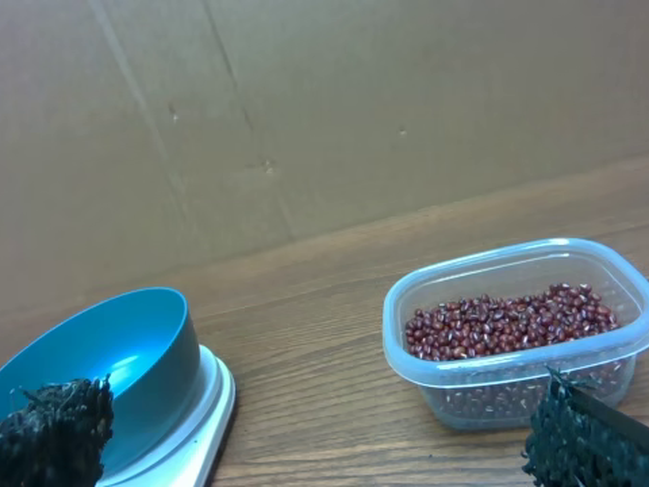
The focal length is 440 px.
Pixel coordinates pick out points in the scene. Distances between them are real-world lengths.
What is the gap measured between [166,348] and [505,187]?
480 millimetres

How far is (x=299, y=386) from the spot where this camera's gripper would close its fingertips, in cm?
29.6

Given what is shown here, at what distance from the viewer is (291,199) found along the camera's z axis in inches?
24.94

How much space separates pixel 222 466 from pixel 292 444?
0.183 feet

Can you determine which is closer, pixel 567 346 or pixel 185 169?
pixel 567 346

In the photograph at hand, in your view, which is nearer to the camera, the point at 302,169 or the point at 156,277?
the point at 302,169

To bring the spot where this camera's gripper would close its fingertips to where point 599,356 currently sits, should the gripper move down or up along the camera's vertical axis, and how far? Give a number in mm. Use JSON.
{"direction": "down", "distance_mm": 24}

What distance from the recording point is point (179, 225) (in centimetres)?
67.1

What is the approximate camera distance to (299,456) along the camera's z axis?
31.3cm

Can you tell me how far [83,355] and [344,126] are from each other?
39.8 cm

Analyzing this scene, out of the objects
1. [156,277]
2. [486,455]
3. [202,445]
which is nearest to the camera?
[486,455]

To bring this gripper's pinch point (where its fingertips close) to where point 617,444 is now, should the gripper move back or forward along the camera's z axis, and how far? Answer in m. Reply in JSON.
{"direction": "back", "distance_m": 0.024}

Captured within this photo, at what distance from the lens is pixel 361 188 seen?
0.614m

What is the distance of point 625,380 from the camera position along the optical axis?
25.1cm

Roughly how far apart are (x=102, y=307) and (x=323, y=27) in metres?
0.401

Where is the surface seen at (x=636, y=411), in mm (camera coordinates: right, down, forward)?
(189, 102, 262)

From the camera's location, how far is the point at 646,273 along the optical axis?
362mm

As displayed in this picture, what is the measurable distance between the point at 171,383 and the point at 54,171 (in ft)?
1.647

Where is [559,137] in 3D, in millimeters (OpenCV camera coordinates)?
(300, -136, 555)

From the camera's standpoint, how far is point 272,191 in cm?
63.1

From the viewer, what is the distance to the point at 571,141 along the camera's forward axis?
21.85 inches

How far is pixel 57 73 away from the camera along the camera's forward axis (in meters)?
0.589

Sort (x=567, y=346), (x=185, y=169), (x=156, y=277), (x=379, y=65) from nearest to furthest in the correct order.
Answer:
(x=567, y=346) < (x=379, y=65) < (x=185, y=169) < (x=156, y=277)

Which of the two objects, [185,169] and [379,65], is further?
[185,169]

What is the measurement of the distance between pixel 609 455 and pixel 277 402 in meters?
0.323

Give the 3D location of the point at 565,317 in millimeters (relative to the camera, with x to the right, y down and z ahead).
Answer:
(163, 50, 294)

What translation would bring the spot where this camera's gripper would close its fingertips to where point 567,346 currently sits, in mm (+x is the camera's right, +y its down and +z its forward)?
(128, 20, 134)
